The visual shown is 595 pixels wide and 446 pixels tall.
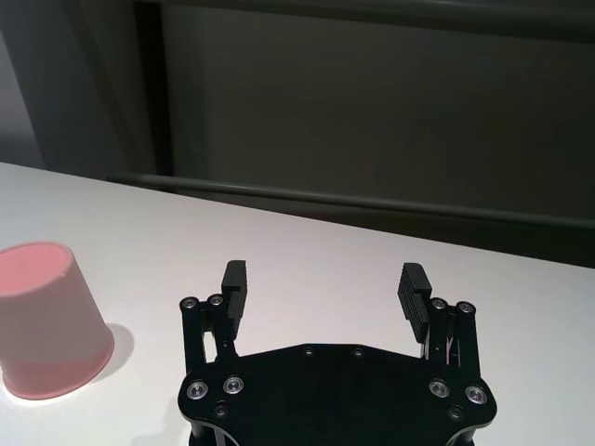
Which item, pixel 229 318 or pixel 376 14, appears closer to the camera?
pixel 229 318

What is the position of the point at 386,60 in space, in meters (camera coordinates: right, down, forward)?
(0.183, -0.352, 0.771)

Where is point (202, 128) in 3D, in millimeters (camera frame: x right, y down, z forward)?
(-238, -241, 894)

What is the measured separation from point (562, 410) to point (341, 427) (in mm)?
249

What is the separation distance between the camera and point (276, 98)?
0.835 m

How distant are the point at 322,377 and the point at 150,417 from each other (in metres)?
0.174

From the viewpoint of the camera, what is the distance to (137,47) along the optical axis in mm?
818

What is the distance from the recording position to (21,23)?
1.647ft

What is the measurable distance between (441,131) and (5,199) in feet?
2.660

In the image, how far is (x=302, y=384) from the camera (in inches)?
4.23

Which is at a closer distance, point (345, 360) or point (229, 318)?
point (345, 360)

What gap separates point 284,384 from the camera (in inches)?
4.23

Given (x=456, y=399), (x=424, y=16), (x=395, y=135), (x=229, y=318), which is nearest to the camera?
(x=456, y=399)

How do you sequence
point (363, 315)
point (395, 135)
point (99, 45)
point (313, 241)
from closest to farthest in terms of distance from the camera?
point (363, 315), point (313, 241), point (99, 45), point (395, 135)

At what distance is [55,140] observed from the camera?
587mm

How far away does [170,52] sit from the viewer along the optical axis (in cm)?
82.2

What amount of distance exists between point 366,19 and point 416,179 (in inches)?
17.78

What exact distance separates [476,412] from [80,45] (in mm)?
767

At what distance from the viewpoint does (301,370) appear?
11.2 cm

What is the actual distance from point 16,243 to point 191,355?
0.343 m

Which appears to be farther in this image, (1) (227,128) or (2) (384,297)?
(1) (227,128)

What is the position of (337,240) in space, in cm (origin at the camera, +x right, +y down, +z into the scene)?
(4.2, 1.5, 41.3)

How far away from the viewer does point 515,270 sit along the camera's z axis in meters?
0.391
